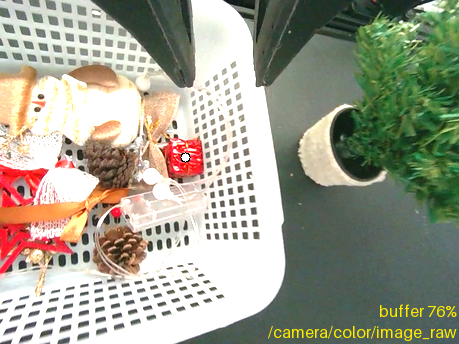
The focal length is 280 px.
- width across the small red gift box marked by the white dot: 0.036 metres
